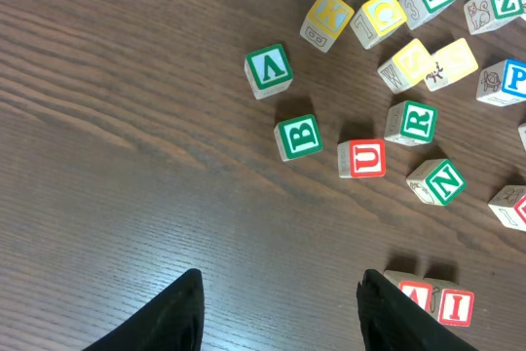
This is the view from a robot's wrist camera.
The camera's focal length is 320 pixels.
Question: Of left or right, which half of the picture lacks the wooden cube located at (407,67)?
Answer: Left

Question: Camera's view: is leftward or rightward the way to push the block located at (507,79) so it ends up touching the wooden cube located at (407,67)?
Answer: Leftward

